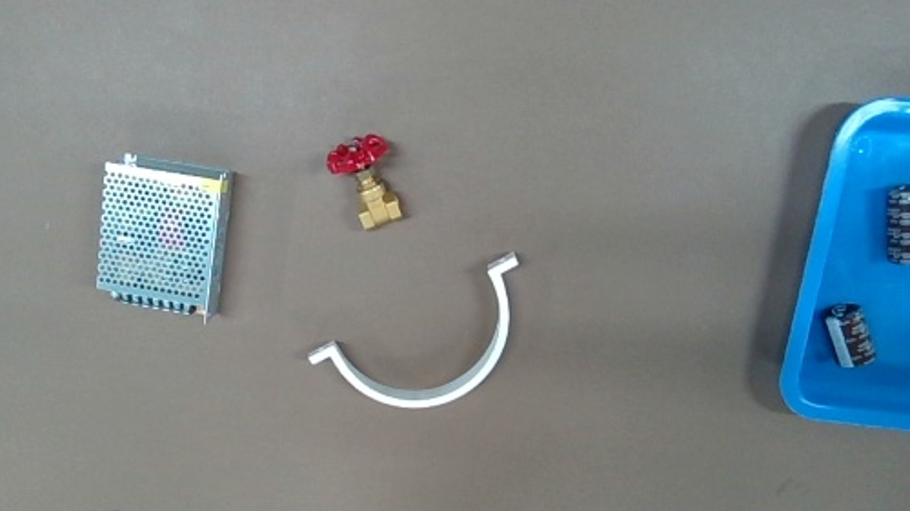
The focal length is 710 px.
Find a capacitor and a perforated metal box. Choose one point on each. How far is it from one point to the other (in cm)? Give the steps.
Capacitor: pixel (849, 330), depth: about 57.2 cm
Perforated metal box: pixel (164, 208), depth: about 58.9 cm
Gap across the image: about 57.2 cm
Depth gap = 58.9 - 57.2 = 1.7 cm
Total distance = sqrt(gap across the image^2 + depth gap^2) = sqrt(57.2^2 + 1.7^2) = 57.2 cm
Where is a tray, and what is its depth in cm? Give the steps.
Pixel: (892, 142)
Edge pixels: (866, 106), (866, 424)
Size in pixels = 424 - 106 = 318 px
True size: about 26.2 cm
Depth = focal length * true size / size in pixels = 710 * 26.2 / 318 = 58.5 cm
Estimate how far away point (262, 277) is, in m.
0.630
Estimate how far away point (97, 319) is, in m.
0.650
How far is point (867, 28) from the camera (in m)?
0.551
